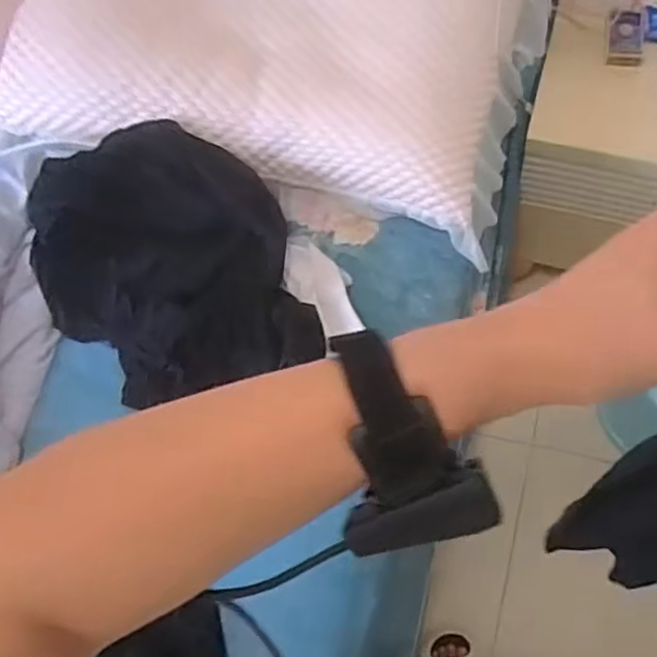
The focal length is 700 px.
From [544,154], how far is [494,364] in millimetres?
965

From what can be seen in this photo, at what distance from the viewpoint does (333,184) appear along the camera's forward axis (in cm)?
104.5

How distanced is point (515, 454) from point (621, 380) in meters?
1.23

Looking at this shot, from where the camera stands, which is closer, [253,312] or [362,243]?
[253,312]

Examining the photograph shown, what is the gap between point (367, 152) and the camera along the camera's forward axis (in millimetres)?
1001

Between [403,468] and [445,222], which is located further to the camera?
[445,222]

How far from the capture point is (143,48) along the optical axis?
111.5 centimetres

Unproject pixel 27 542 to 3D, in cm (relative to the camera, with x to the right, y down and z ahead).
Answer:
(-10.7, 7.9, 26.9)

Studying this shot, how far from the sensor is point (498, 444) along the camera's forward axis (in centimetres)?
145.8

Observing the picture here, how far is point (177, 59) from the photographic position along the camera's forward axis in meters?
1.10

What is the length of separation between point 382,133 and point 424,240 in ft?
0.51

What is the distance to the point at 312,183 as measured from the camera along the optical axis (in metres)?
1.08

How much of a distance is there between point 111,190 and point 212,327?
0.23 metres

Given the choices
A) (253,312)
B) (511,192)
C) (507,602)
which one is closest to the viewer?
(253,312)

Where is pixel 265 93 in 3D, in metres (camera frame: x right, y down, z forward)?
(-0.078, -0.326, 1.077)

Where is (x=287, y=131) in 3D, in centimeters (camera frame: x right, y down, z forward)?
(-4.8, -27.0, 105.2)

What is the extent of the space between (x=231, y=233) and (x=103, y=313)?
0.21m

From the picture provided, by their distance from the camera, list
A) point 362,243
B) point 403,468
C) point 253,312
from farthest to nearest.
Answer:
1. point 362,243
2. point 253,312
3. point 403,468

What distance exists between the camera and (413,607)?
1067 mm

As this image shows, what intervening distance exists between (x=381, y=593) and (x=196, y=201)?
1.900 feet

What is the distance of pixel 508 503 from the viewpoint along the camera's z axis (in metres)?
1.40

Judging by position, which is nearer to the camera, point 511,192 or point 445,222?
point 445,222

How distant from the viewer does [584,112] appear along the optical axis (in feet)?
3.70
